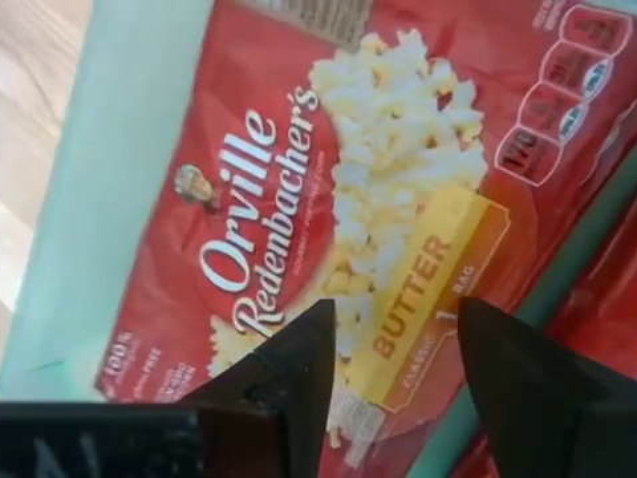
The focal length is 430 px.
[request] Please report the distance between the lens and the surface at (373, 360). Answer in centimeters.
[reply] 12.3cm
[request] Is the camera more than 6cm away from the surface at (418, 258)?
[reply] yes
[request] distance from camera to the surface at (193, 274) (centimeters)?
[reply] 13.7cm
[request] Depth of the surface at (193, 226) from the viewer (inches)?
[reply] 5.4in
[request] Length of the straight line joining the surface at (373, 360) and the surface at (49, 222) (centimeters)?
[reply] 17.1cm
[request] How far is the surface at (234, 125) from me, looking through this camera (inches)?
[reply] 5.1in
